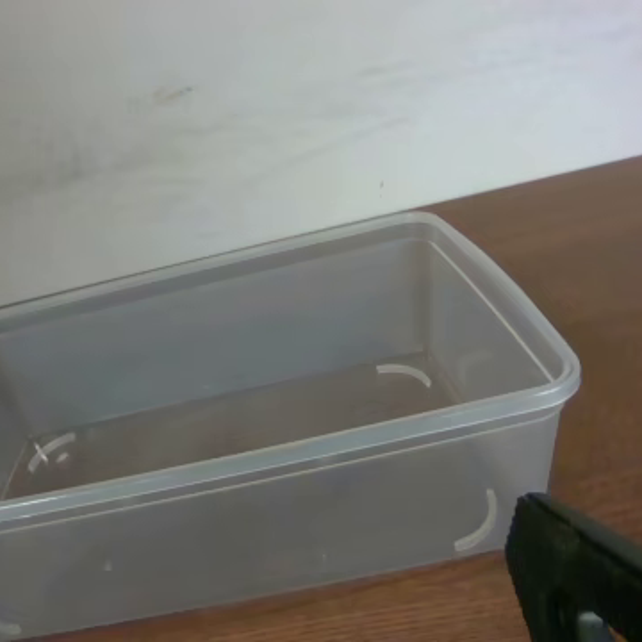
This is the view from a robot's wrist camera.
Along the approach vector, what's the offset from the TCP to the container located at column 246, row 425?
About 0.239 meters

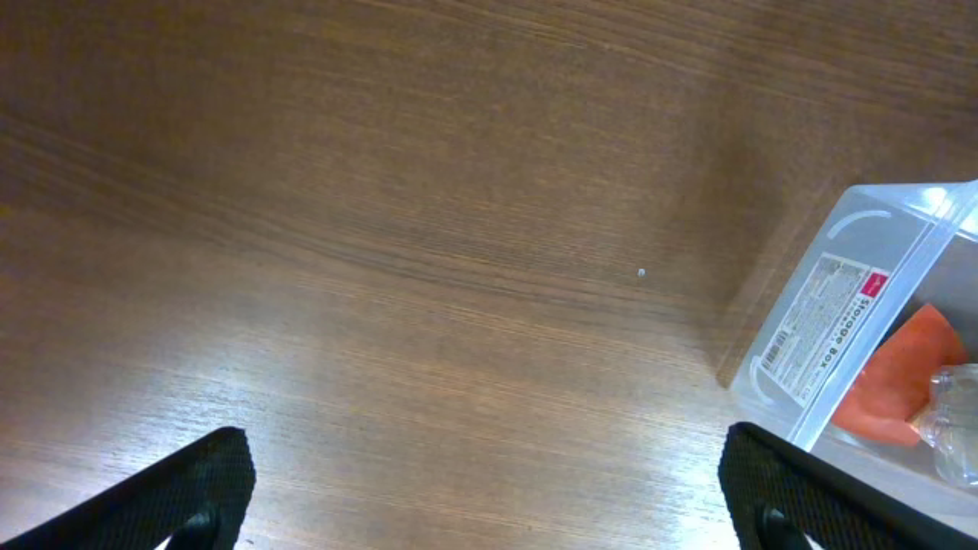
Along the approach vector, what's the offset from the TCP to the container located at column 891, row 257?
About 0.154 meters

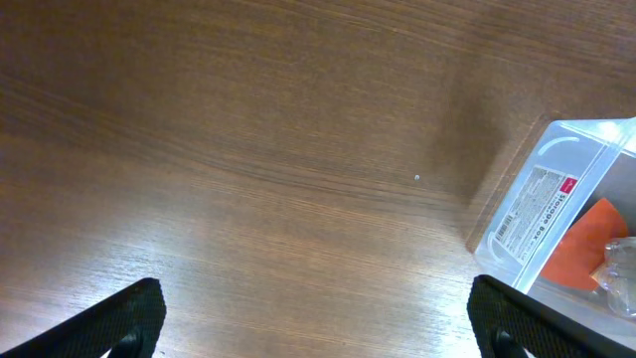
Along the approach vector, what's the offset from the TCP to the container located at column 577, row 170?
About 0.152 meters

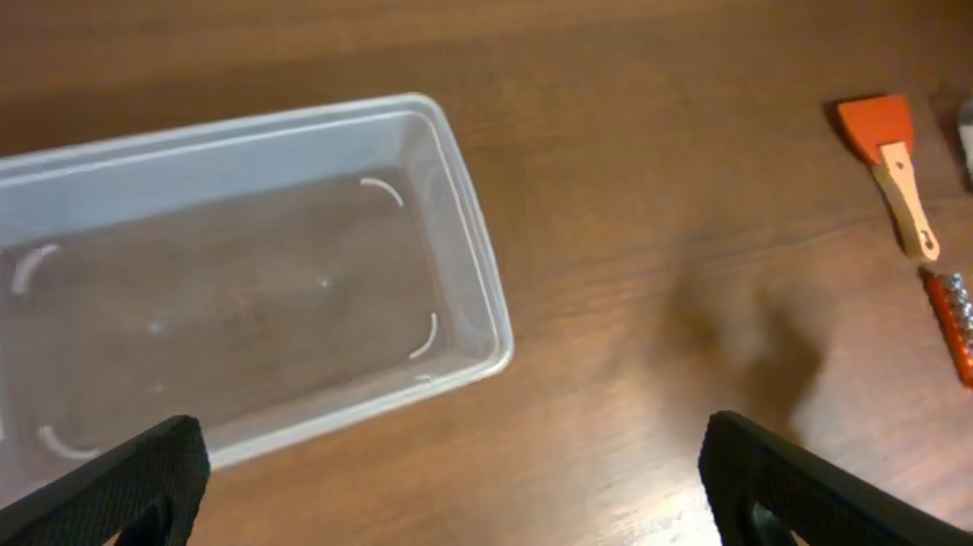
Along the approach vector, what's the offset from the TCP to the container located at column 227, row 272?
About 0.271 meters

